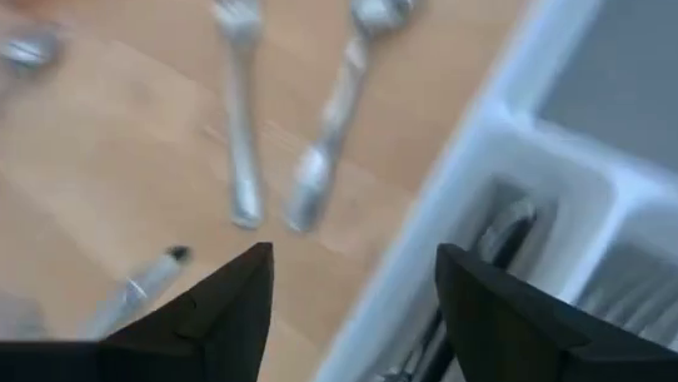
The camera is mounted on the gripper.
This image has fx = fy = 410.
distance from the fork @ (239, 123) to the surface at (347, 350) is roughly 0.150m
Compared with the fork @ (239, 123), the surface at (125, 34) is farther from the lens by 0.044m.
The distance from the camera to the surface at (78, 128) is 0.293m.
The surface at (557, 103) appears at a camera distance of 0.192m.
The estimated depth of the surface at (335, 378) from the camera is 0.175m.
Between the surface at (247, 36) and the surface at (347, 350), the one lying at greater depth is the surface at (247, 36).
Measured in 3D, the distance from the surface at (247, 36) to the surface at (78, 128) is 0.151m.
